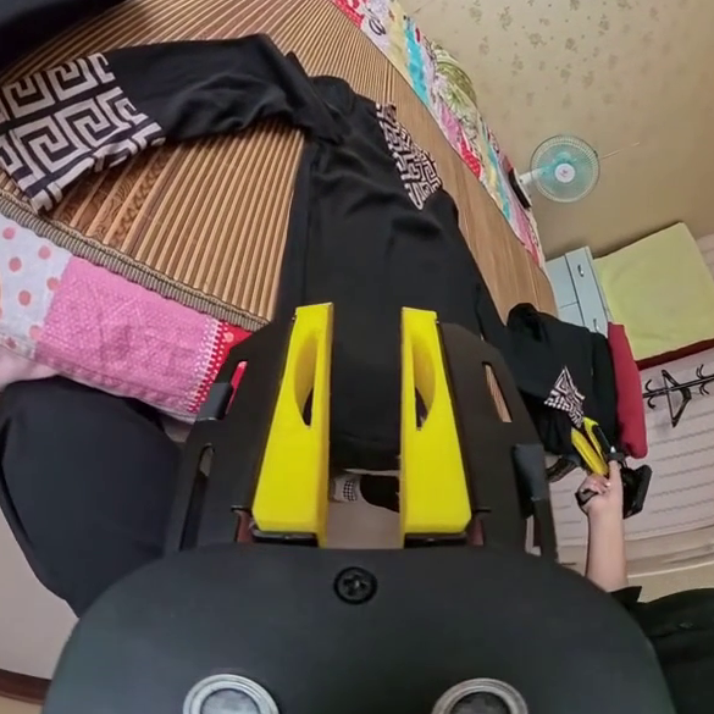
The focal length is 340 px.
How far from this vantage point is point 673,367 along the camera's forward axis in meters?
1.958

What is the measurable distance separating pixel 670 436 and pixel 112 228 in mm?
3148

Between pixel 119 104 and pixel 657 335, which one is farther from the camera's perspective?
pixel 657 335

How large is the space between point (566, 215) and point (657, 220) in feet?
2.709

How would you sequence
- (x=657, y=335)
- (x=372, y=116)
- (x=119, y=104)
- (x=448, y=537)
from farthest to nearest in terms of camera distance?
(x=657, y=335) > (x=372, y=116) > (x=119, y=104) > (x=448, y=537)

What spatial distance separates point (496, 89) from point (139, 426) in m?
2.013

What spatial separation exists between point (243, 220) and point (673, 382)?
9.713 ft

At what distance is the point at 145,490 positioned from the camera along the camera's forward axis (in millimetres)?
226

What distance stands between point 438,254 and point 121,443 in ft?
1.911

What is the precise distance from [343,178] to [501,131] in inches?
68.11

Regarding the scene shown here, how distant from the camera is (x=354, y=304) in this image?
0.411 m

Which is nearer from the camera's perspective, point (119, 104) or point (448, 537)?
point (448, 537)

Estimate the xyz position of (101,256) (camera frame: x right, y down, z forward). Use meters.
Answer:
(-0.192, -0.069, 0.211)

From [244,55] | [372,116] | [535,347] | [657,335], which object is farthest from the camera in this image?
[657,335]

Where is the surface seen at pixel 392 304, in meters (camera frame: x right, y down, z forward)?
(0.049, -0.072, 0.473)

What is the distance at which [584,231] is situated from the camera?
215.4 cm

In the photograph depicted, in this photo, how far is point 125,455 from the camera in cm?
22.6

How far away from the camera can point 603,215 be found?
6.502 feet

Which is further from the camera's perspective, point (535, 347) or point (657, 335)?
point (657, 335)

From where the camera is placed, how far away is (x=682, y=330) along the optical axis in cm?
176.4

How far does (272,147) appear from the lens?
0.366 m

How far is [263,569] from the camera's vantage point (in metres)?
0.052

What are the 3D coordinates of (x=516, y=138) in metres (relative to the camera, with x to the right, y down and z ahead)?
(0.918, -1.231, 1.590)
